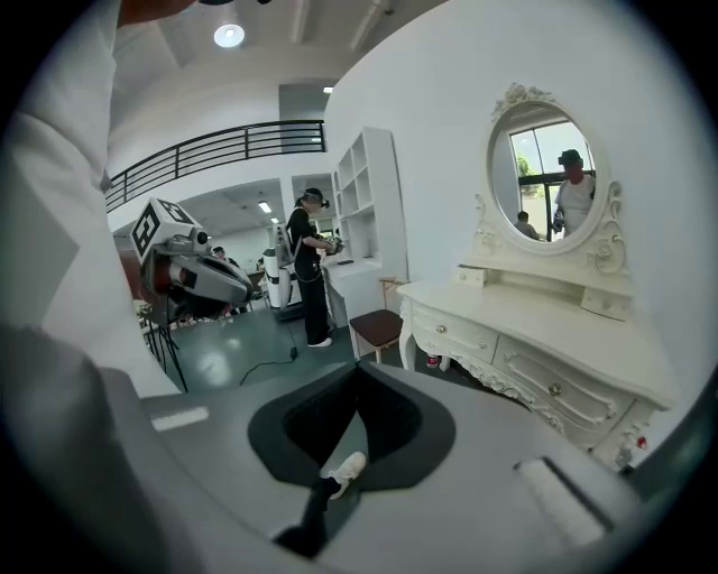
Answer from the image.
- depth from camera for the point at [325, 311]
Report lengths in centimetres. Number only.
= 181.3
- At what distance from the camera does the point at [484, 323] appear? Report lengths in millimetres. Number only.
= 444
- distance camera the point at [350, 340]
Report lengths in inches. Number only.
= 69.8
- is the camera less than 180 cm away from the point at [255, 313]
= no
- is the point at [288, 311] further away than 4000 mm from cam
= no
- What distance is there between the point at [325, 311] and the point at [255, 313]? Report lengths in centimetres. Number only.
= 187.1
